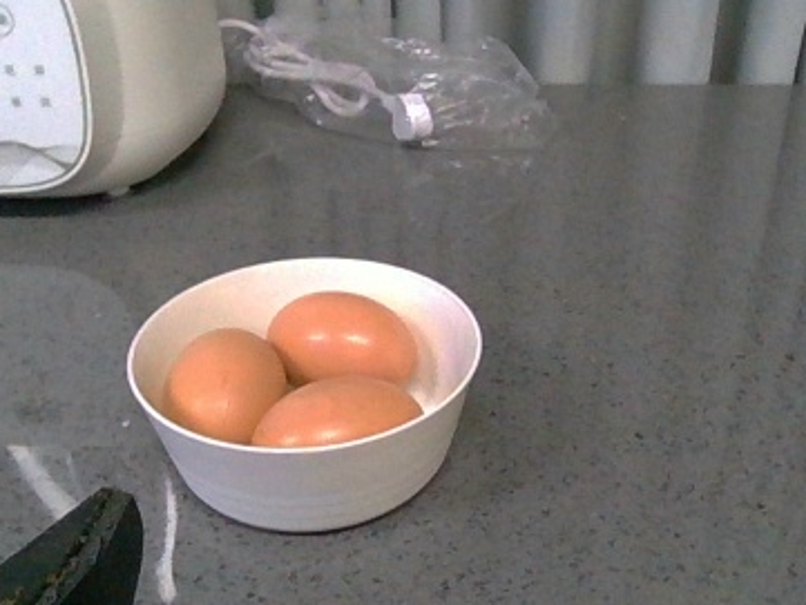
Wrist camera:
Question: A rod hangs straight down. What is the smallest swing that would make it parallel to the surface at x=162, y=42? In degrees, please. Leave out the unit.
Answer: 1

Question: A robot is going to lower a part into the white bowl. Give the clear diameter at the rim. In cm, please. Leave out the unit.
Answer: 10.9

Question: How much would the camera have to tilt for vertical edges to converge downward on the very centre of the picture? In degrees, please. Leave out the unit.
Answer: 60

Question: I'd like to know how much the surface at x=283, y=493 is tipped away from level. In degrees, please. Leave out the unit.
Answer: 73

